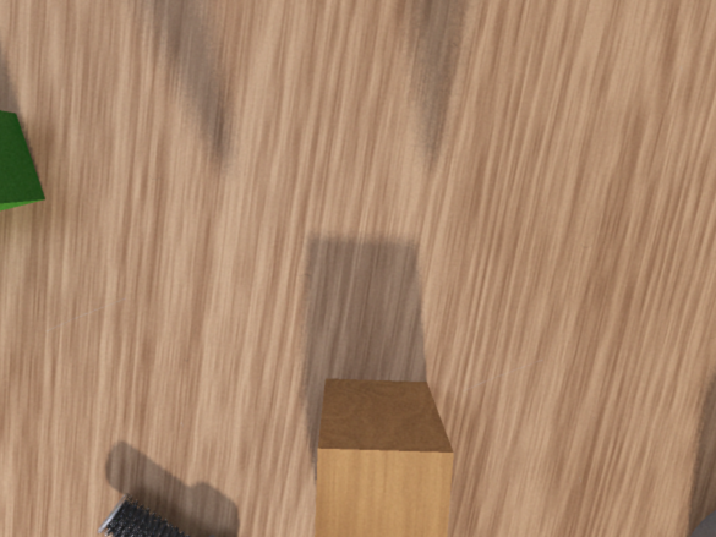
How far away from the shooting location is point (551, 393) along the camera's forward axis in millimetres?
207

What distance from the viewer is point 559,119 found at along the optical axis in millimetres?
190

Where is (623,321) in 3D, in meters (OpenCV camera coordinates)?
(0.097, 0.019, 0.203)

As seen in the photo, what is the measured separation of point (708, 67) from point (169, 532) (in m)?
0.247

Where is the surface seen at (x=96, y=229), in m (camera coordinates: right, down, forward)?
(-0.091, -0.014, 0.194)

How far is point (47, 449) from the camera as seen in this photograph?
0.208m

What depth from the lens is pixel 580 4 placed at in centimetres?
18.4

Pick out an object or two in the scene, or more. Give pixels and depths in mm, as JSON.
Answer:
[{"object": "block", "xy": [381, 475], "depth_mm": 154}, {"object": "bolt", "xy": [156, 536], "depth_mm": 196}]

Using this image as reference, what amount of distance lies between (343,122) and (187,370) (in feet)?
0.343

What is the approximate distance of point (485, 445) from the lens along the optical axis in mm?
210

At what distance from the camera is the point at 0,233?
0.194 meters

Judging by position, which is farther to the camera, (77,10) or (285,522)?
(285,522)

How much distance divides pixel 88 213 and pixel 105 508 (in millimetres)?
112

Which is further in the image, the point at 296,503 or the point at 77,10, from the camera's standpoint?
the point at 296,503

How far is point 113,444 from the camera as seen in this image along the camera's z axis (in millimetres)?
208

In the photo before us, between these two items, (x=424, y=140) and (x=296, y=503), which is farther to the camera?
(x=296, y=503)

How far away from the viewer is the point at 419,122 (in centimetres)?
19.0

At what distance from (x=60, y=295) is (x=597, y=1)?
0.209 meters
